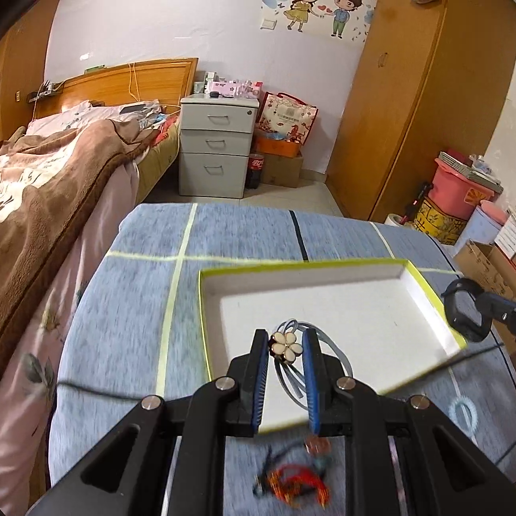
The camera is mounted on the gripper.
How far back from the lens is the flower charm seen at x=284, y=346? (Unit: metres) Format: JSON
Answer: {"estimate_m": 0.119}
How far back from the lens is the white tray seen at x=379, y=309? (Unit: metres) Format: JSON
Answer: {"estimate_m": 0.280}
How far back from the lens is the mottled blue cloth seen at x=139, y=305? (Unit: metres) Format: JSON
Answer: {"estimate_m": 0.213}
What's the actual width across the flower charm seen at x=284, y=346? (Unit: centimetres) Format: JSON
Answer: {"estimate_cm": 1.7}
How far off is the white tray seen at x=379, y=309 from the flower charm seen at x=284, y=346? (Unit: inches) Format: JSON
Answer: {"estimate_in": 7.8}
